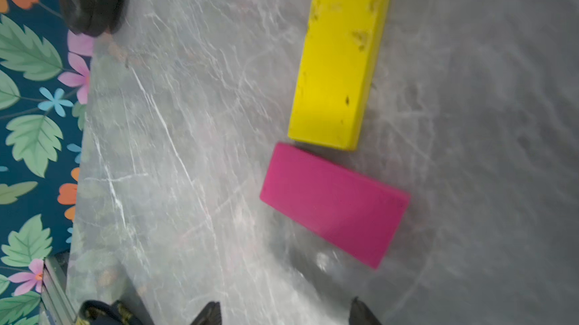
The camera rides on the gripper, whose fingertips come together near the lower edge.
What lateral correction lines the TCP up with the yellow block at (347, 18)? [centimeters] right by 3 cm
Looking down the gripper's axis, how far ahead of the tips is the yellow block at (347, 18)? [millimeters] 42 mm
